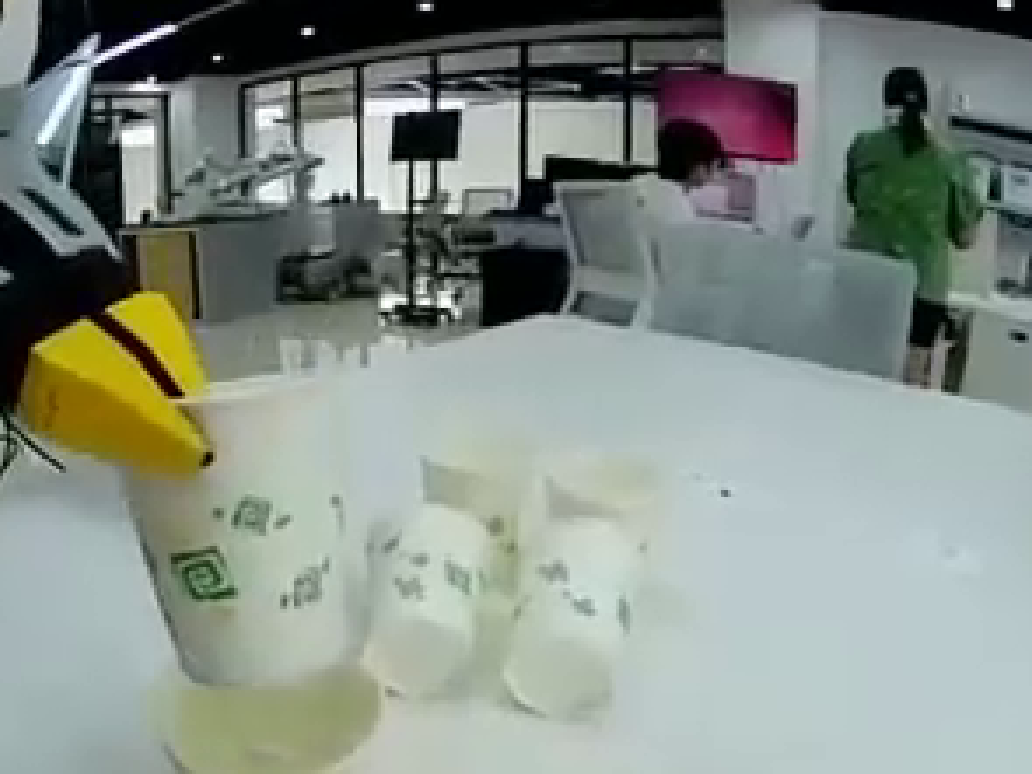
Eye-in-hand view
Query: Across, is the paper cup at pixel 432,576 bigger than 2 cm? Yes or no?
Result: Yes.
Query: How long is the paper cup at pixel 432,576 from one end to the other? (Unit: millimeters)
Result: About 101 mm, I think.
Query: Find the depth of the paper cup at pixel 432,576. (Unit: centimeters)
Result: 36 cm, roughly.
